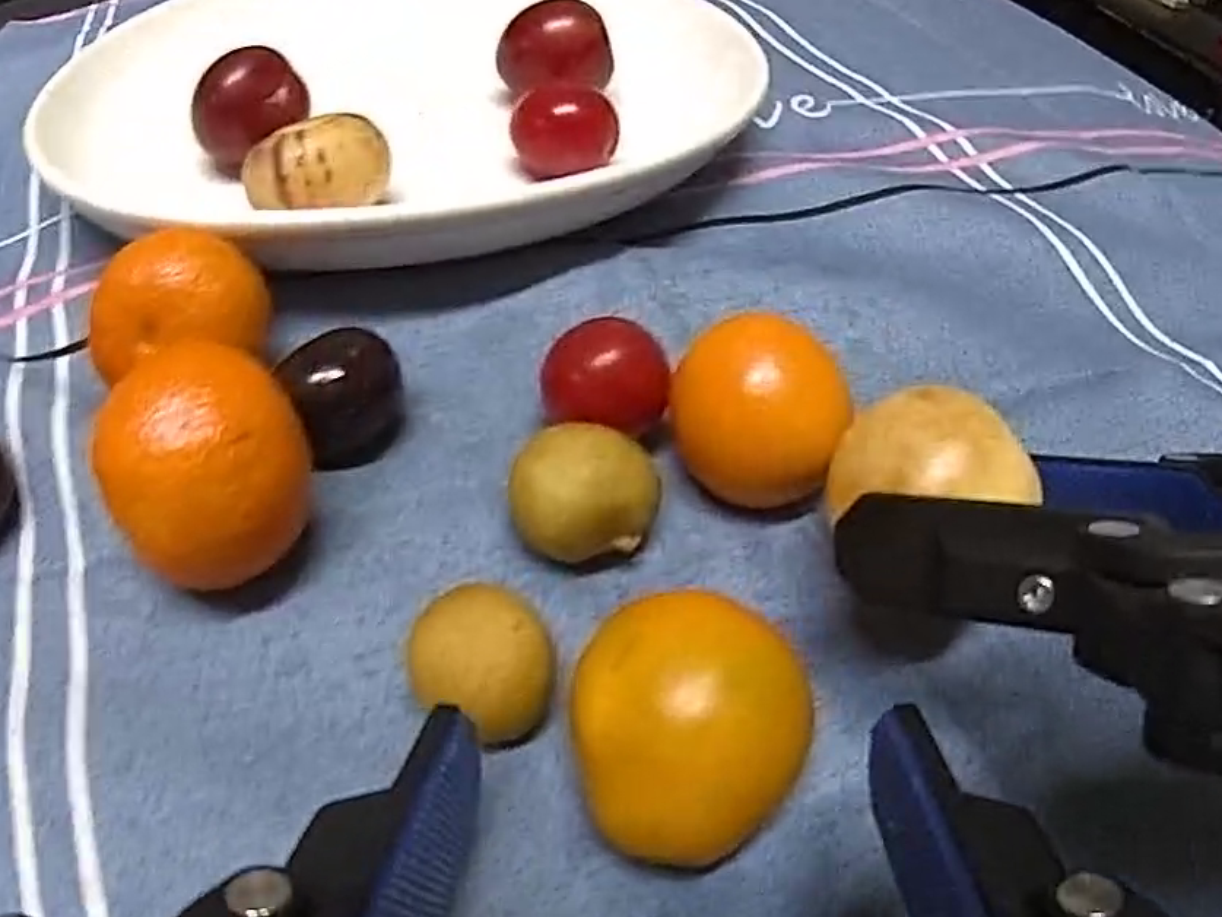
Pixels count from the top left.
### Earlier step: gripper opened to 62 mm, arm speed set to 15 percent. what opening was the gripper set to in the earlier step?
The gripper was opened to 62 mm.

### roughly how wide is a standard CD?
A standard CD is 12 cm in diameter.

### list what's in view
assorted round fruit, white dish, blue cloth, gripper jaws, dark cable

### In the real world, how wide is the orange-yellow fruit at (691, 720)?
My estimate is 1.4 inches.

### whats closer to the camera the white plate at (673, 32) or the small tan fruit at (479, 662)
The small tan fruit, I think.

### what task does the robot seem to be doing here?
It looks like it's picking up fruit from the cloth, probably to put in the white dish.

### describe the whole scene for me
A white oval dish holding a few red and tan fruits sits at the back of a blue cloth with white and pink lines. More round fruits in orange, red, tan, greenish and near-black are scattered in front of it. Black and blue gripper jaws reach in from the bottom and right edges.

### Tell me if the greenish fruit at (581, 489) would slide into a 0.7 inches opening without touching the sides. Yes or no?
no

